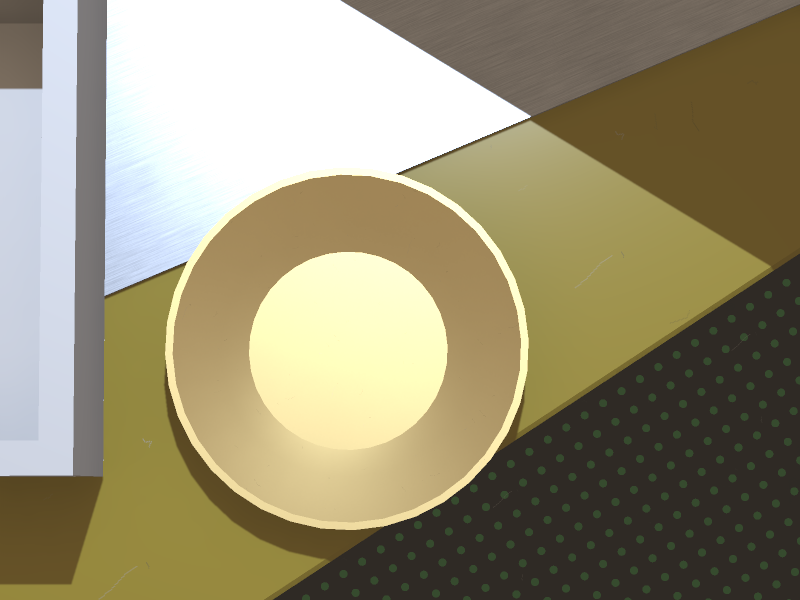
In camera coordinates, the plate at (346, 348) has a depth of 84 cm.
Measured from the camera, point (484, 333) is 83 cm away.
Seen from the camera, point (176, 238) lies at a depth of 85 cm.
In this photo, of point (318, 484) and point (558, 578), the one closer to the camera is point (318, 484).
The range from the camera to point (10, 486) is 84 cm.
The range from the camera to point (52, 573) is 84 cm.
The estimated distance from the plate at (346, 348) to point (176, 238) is 8 cm.
